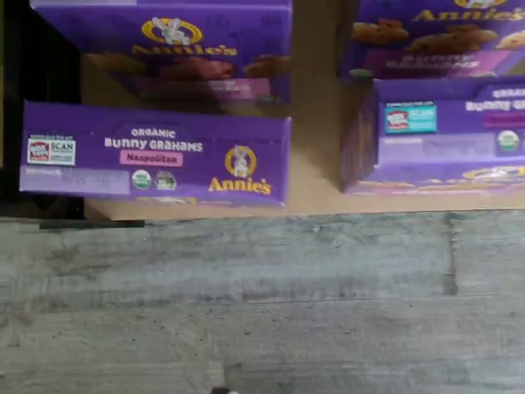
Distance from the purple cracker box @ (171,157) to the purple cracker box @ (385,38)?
about 19.0 centimeters
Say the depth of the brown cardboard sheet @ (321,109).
about 45.0 centimeters
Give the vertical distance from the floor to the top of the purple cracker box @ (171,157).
about 27.7 centimeters
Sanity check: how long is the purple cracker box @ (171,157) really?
about 13.5 centimeters
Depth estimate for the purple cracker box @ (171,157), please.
about 25.0 centimeters
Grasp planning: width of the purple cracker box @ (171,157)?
about 4.5 centimeters
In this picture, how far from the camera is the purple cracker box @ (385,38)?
about 35.1 centimeters
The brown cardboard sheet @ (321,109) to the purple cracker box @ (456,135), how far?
about 21.6 centimeters
